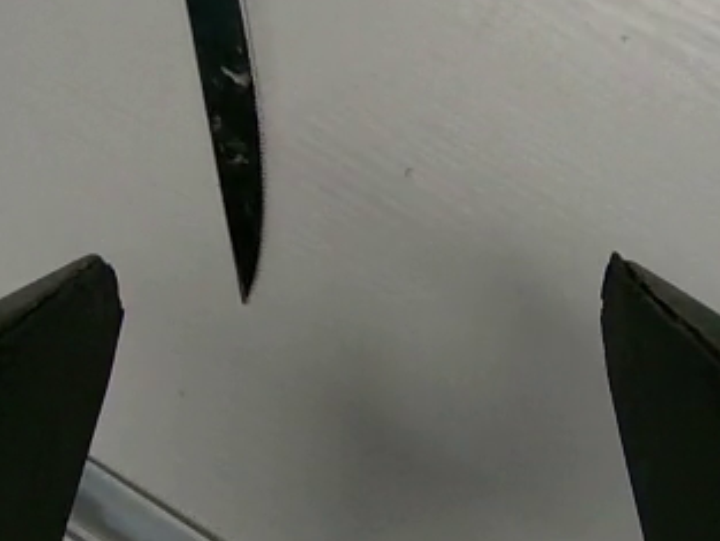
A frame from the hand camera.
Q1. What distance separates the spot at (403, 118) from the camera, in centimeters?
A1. 26.0 centimeters

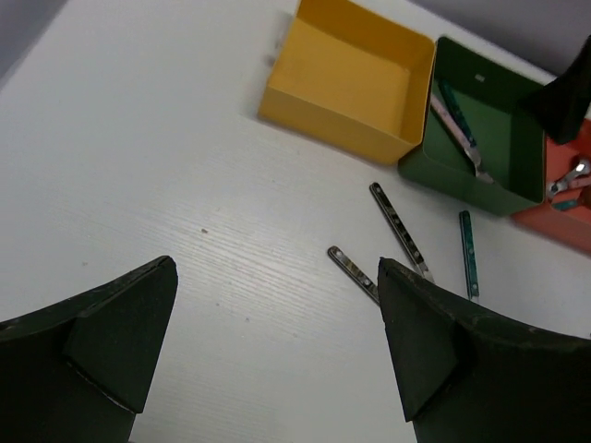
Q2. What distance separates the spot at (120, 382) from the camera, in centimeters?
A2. 10.2 centimeters

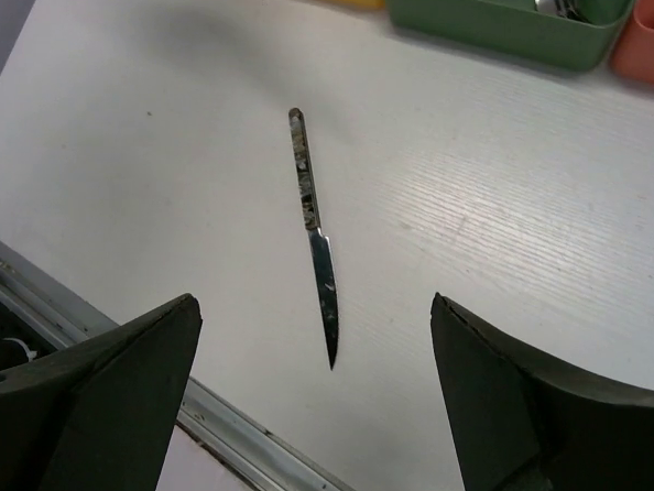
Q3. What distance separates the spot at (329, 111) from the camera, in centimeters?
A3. 39.6 centimeters

